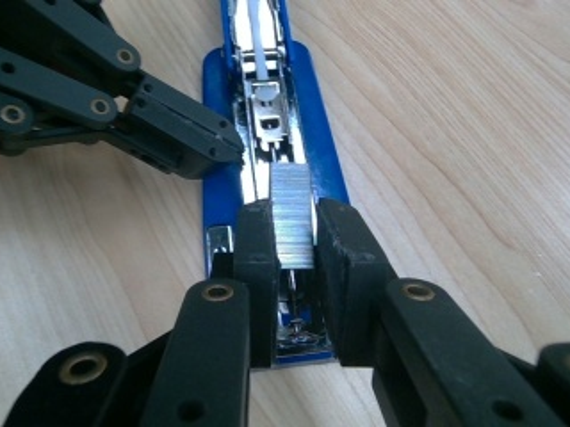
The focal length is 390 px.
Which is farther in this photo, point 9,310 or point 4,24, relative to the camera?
point 9,310

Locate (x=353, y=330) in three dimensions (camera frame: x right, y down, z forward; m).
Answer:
(0.013, 0.022, 0.075)

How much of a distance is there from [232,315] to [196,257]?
0.304 feet

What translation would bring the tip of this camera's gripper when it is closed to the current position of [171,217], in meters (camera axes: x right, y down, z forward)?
(-0.048, -0.005, 0.041)

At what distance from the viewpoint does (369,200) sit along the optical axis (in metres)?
0.16

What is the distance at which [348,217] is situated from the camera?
3.44 inches

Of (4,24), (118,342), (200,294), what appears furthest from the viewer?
(118,342)

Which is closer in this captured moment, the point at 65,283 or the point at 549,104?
the point at 65,283

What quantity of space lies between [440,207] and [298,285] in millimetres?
87

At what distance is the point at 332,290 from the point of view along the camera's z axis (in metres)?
0.08

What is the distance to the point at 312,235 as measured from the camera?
3.82 inches

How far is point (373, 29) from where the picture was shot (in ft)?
0.63

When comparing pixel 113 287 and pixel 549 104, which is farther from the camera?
pixel 549 104

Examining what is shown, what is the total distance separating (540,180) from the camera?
0.555ft

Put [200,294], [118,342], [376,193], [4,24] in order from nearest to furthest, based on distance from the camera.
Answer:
[200,294] → [4,24] → [118,342] → [376,193]

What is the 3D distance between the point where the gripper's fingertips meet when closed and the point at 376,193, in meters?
0.06

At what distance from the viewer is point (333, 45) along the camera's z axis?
187 mm

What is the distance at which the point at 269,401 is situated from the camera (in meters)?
0.14

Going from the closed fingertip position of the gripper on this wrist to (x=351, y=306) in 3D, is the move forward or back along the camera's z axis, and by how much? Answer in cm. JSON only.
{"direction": "back", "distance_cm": 3.9}

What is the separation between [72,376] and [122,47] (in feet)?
0.32

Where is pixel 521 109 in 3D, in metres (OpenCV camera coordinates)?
(0.107, -0.047, 0.181)

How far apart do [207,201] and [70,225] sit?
0.06 m

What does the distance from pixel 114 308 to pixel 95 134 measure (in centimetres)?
6.7

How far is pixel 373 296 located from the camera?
2.88 inches

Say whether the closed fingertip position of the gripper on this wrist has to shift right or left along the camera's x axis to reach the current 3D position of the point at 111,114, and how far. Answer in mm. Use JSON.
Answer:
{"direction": "left", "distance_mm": 52}

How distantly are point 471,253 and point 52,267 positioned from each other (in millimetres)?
164

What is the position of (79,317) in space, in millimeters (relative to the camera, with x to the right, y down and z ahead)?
(-77, 39, 140)
